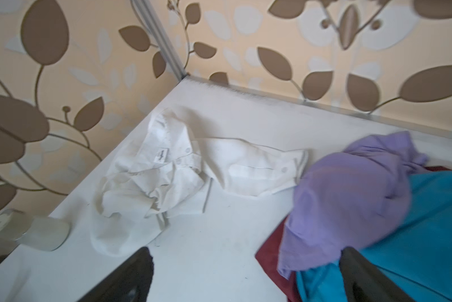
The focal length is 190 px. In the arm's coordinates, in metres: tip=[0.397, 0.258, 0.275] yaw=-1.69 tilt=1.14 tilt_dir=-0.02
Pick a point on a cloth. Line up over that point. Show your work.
Cloth: at (352, 190)
Going straight down, the gripper lands at: (281, 291)
Gap right in the image ~ 0.125 m
Gap up in the image ~ 0.110 m
Image right, in the arm's axes = (cos(yaw), sin(yaw)) = (cos(-1.69), sin(-1.69)) = (-0.119, -0.993)
Image up, in the arm's axes = (-sin(yaw), cos(yaw)) = (0.993, -0.119)
Move = gap right * image right + gap up * image up = 0.125 * (-0.119, -0.993) + 0.110 * (0.993, -0.119) = (0.094, -0.137) m
Target = tip + move = (0.397, 0.258) + (0.094, -0.137) = (0.491, 0.121) m
Length of the move = sqrt(0.094**2 + (-0.137)**2) = 0.166 m
Already lined up (within 0.02 m)? 0.166 >= 0.02, so no
